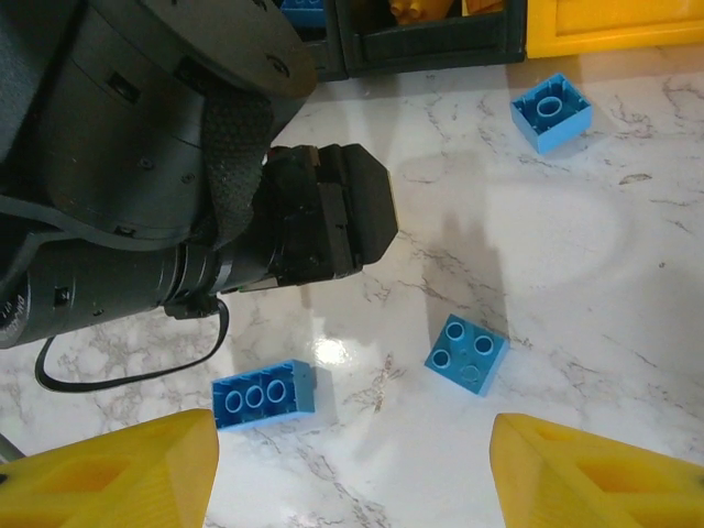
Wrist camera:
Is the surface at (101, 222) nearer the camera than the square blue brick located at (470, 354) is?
Yes
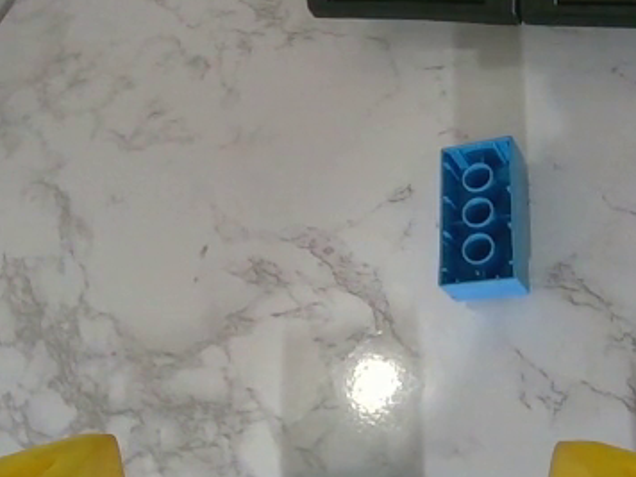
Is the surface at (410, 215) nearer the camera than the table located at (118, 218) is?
Yes
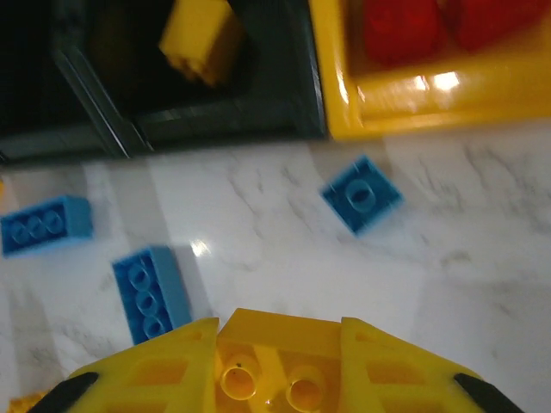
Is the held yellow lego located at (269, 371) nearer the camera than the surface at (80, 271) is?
Yes
